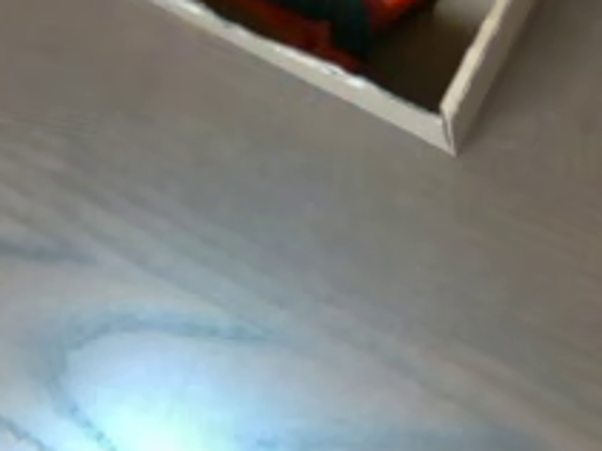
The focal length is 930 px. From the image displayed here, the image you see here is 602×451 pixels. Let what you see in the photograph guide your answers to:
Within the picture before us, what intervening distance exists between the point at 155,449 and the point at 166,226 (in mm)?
89

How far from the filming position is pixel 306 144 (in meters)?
0.372

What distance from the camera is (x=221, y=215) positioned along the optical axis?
0.377 m

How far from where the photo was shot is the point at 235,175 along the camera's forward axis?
1.235 feet

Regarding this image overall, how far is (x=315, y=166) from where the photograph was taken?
0.371 metres

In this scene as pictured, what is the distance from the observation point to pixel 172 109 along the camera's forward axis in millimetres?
382

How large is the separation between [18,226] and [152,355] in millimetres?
74

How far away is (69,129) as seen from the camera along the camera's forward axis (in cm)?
38.9

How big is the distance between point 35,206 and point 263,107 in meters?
0.100

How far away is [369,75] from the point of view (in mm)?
365

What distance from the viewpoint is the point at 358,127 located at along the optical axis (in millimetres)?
368

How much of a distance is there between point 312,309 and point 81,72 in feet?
0.432

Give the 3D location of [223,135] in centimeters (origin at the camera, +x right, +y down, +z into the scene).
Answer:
(-2.9, -3.5, 37.8)

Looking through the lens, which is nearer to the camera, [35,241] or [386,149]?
[386,149]

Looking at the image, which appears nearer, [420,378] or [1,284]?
[420,378]

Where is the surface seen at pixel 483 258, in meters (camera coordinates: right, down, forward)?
(0.072, 0.013, 0.358)

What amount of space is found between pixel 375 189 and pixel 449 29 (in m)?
0.069

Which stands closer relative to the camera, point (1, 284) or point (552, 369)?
point (552, 369)

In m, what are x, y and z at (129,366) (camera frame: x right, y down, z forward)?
(-0.066, 0.056, 0.382)

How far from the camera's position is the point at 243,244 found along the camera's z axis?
375 mm

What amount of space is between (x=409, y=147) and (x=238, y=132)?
68 mm
